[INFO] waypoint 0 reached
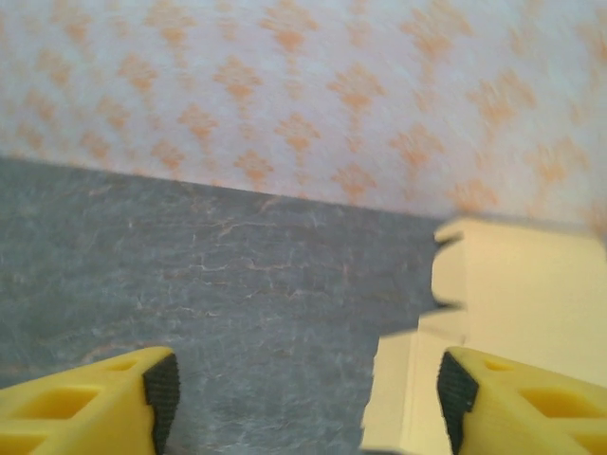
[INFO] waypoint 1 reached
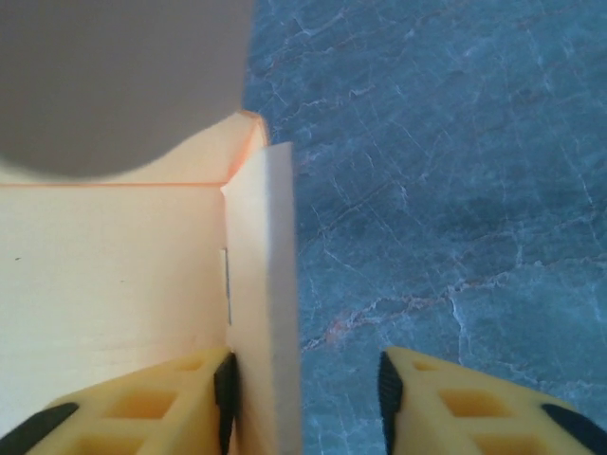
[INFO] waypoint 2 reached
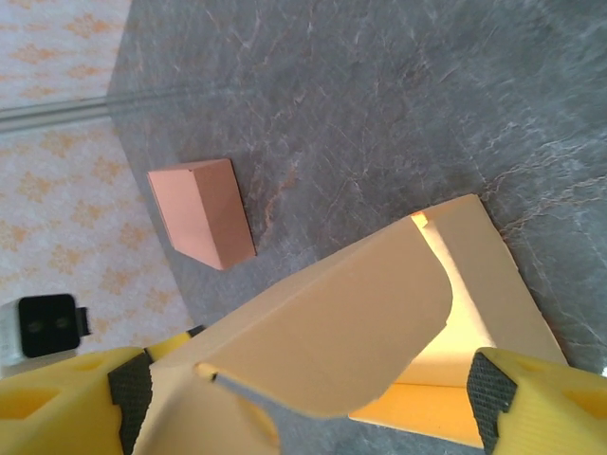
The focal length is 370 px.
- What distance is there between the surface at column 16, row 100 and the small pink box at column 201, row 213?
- About 50.1 cm.
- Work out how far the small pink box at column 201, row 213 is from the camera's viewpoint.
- About 34.8 cm.
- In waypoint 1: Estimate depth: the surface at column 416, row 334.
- About 18.0 cm.
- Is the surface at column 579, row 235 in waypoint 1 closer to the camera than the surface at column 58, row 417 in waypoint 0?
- No.
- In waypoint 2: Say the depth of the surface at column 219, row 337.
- About 11.3 cm.
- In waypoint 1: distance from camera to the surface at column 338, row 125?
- About 22.8 cm.
